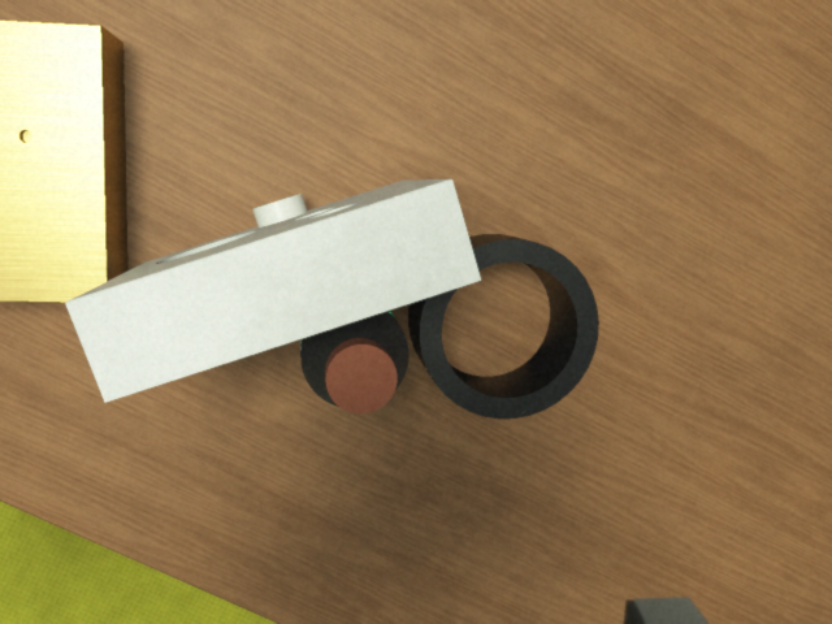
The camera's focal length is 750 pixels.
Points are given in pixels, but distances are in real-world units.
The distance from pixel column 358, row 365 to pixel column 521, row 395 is 5.5 inches.
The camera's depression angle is 77 degrees.
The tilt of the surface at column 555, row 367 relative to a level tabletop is 89 degrees.
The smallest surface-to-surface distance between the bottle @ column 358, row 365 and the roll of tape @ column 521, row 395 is 0.5 inches.
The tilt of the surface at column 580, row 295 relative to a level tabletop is 1 degree.
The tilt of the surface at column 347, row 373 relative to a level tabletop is 0 degrees.
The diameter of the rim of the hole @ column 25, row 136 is 0.3 inches.
